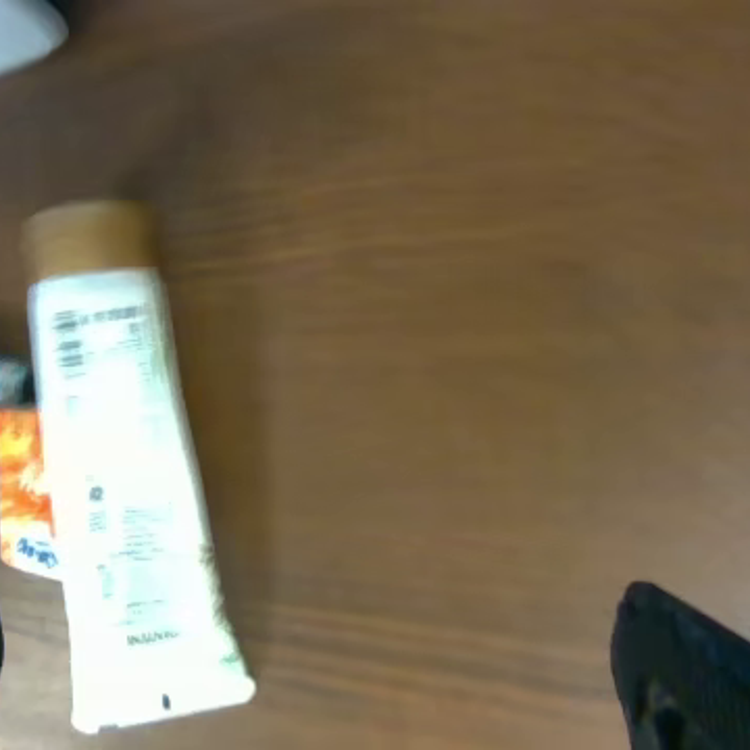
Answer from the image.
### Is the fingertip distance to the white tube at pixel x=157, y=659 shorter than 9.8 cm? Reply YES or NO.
NO

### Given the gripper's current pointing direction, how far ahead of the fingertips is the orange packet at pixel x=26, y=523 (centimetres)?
17.3 cm

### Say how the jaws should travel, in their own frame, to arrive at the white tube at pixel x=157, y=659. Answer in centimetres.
Left 5.7 cm, down 14.8 cm, forward 12.8 cm

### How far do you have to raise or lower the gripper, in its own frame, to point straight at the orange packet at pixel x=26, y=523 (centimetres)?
Down 11.6 cm

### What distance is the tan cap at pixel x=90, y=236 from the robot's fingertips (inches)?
7.7 in

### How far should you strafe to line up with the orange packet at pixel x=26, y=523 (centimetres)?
Left 12.2 cm

